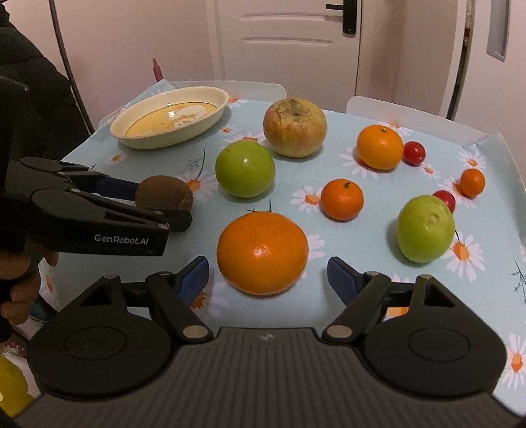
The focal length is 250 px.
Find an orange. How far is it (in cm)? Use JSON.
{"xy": [262, 253], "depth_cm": 14.0}
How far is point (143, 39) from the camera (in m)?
0.767
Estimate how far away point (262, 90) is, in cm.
39.9
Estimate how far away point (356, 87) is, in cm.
107.3
